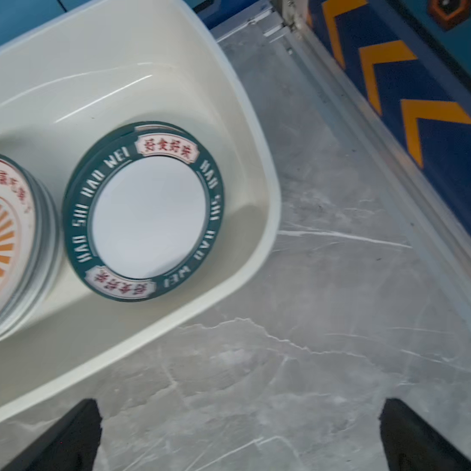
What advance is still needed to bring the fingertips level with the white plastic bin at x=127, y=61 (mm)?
Projected onto the approach axis, the distance from the fingertips to the white plastic bin at x=127, y=61 comes to 354 millimetres.
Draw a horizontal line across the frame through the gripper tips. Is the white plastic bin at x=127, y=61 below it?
No.
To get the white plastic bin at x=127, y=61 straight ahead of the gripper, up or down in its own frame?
In the tool frame, the vertical direction toward the white plastic bin at x=127, y=61 is up.
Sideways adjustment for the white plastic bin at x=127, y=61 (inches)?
The left/right gap between the gripper fingers and the white plastic bin at x=127, y=61 measures 5.2 inches to the left.
